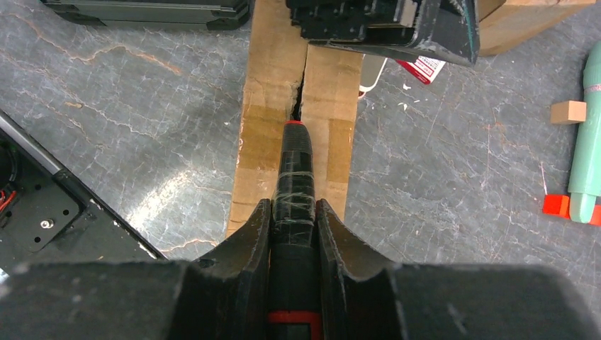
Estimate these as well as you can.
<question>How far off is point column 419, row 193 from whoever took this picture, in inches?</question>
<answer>15.1 in.</answer>
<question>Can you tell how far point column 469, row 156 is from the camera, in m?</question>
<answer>0.393 m.</answer>
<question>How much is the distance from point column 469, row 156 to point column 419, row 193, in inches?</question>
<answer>3.3 in.</answer>
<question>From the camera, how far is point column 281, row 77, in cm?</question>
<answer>20.2 cm.</answer>
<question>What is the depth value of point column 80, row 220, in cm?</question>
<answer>34.0 cm.</answer>
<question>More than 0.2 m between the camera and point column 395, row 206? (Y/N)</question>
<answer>Y.</answer>
